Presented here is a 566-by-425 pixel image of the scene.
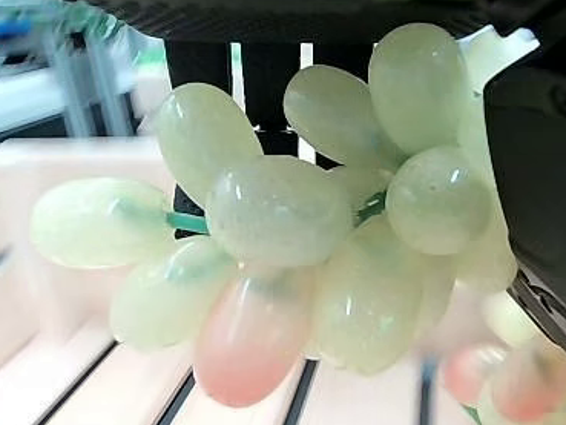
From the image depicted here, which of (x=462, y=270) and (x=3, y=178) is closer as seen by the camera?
(x=462, y=270)

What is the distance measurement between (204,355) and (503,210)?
6.3 cm

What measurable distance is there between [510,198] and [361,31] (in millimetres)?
39

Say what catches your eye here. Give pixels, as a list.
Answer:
- green grapes [302,227]

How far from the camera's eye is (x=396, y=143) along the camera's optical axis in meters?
0.093

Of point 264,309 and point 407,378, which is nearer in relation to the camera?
point 264,309

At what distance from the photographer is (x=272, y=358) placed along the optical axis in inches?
3.62

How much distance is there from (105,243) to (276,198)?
1.56 inches

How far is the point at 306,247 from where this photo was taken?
0.088 m

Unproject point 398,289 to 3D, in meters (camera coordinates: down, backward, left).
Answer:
(0.014, -0.088, -0.022)

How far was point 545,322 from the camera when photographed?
3.86 inches

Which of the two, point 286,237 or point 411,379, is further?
point 411,379

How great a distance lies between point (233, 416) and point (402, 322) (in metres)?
0.176

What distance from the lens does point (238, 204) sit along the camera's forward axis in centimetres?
8.6

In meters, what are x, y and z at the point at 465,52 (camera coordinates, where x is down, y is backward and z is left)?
(-0.030, -0.084, -0.034)

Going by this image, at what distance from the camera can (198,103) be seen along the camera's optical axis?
96 millimetres

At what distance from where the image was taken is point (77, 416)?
25.1 cm

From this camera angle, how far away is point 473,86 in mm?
86
